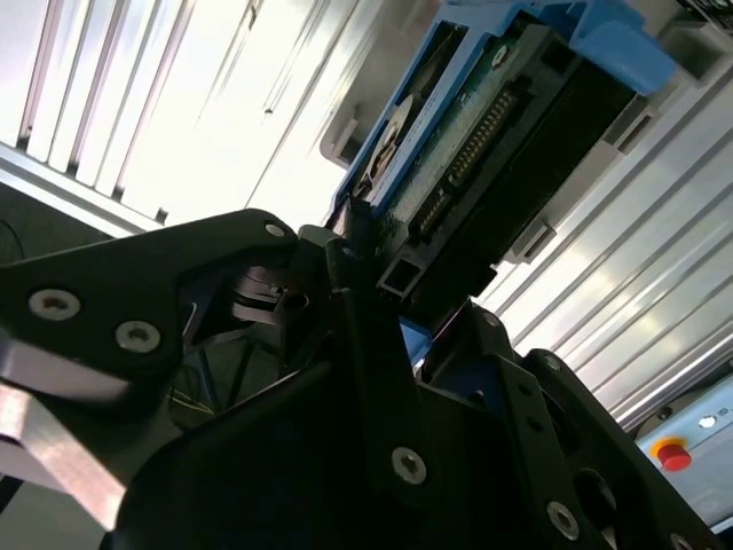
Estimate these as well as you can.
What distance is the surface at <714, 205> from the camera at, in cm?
38.8
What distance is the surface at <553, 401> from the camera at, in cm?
11.4
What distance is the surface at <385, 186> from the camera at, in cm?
15.1
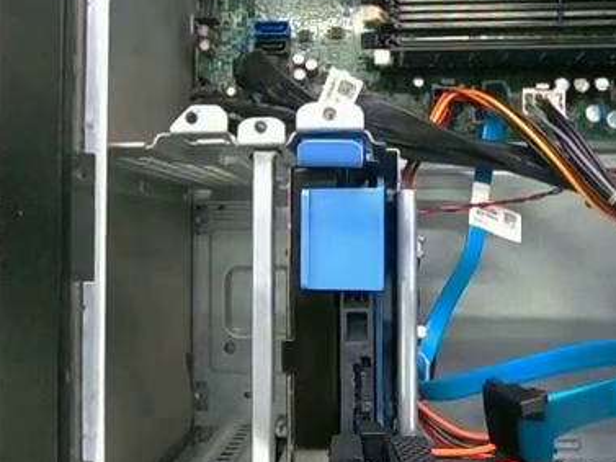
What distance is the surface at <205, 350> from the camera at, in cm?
32.6
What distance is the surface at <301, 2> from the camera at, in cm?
30.9
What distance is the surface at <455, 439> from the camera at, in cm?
21.5
